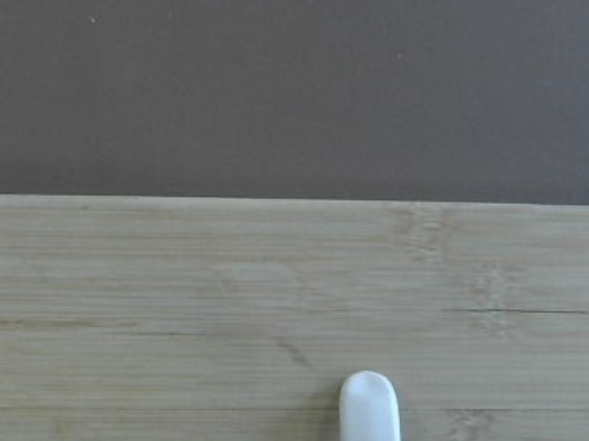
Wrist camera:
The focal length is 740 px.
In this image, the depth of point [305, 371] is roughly 0.226 metres.
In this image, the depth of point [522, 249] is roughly 0.232 metres.
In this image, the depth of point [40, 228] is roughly 0.221 metres.
